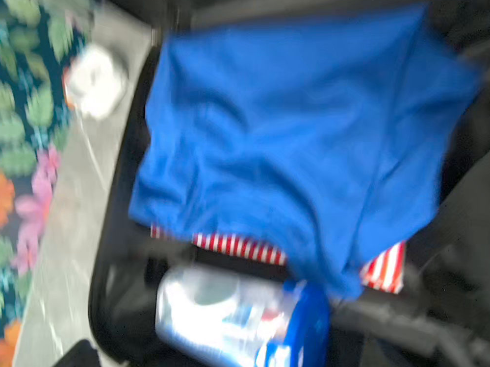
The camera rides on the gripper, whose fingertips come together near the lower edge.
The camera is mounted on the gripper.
Prompt: Please estimate the fingertips' distance from the red-and-white striped cloth at (x=380, y=274). No need to be exact. Say it as you would aloud.
Response: two hundred twenty-one millimetres

Prompt: Is the blue cloth at (x=302, y=119) located at the right of the gripper, in this picture? Write 1 for yes and 0 for no.
Response: 1

Prompt: Give me the depth of the blue cloth at (x=302, y=119). No need to be exact. Say it as you would aloud.
Response: two hundred eighty-five millimetres

